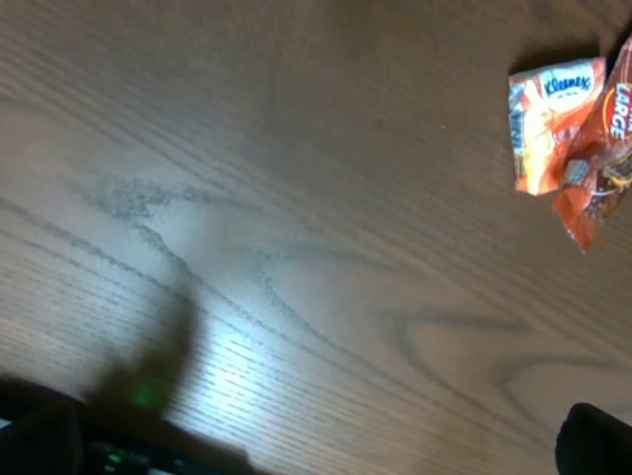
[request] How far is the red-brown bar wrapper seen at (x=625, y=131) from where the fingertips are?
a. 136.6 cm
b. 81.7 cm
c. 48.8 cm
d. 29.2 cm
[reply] d.
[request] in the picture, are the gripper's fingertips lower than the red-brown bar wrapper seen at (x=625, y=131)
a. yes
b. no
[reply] a.
